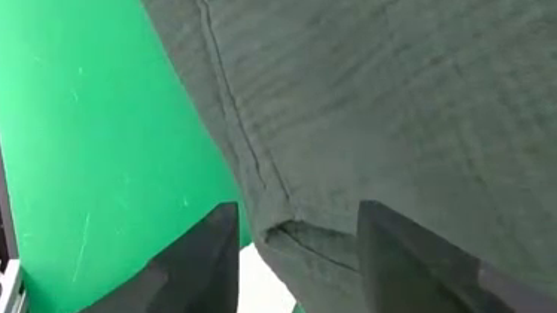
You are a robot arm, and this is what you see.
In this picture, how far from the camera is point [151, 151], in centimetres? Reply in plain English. The camera sees point [151, 151] at a depth of 24.2 cm.
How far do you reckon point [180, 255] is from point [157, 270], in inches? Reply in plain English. Measured in 3D, the distance from point [180, 255] to point [157, 270] is 0.2 in.
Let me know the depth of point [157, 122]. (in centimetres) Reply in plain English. In this image, the depth of point [157, 122] is roughly 24.0 cm.
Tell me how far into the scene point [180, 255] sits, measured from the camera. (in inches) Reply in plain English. The range from the camera to point [180, 255] is 2.9 in.
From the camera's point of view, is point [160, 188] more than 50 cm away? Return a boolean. false
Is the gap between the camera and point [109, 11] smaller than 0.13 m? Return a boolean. false
